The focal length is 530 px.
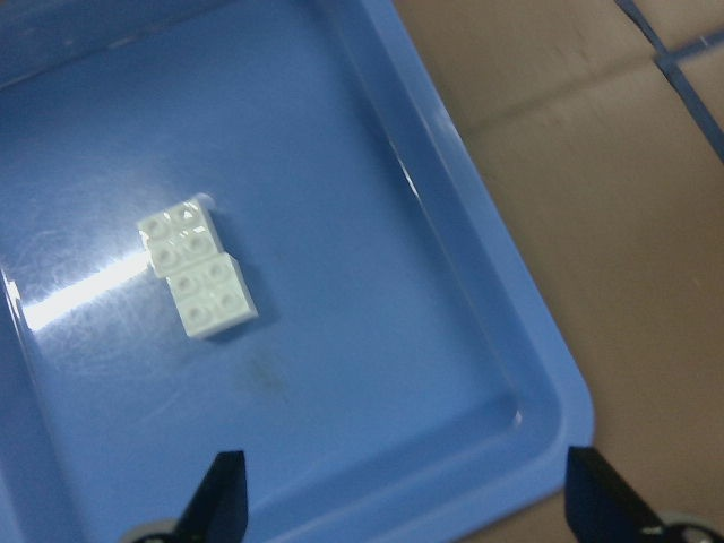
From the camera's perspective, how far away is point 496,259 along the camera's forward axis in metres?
0.248

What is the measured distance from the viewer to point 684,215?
27.9 cm

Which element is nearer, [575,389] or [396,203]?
[575,389]

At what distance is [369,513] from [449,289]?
0.115m

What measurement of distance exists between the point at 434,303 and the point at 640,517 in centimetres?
16.5

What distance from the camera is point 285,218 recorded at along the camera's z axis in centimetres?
28.0

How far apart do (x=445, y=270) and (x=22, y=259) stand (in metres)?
0.223

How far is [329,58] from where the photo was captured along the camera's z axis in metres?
0.298

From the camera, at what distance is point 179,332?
0.882 feet

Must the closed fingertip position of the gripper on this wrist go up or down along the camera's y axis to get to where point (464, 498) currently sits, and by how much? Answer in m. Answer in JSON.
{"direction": "down", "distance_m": 0.041}

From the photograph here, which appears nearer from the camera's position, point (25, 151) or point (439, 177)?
point (439, 177)

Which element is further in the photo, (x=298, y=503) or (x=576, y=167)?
(x=576, y=167)

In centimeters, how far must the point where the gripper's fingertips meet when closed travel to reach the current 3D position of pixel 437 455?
10.4

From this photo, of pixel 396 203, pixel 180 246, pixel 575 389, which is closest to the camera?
pixel 575 389

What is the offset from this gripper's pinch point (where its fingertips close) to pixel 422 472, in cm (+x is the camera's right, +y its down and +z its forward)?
(1.6, 3.9, 9.4)

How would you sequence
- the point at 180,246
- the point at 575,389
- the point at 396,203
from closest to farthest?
1. the point at 575,389
2. the point at 180,246
3. the point at 396,203

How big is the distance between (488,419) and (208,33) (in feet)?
0.857

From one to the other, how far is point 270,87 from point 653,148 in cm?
21.3

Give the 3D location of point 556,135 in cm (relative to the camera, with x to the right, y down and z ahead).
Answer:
(10.5, -7.5, 28.9)

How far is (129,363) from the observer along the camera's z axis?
26.6 cm

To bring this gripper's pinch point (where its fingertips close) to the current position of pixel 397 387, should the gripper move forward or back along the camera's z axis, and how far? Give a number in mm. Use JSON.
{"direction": "forward", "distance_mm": 103}

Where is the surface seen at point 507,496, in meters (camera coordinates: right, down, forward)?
(0.062, 0.097, 0.227)

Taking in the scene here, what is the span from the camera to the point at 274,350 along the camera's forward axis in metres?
0.267

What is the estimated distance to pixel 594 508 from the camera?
0.127 meters

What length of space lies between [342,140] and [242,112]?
5.8 cm

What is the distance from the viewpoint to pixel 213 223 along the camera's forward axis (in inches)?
11.03

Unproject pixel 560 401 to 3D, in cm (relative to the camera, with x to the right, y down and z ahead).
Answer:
(8.8, 5.8, 23.6)
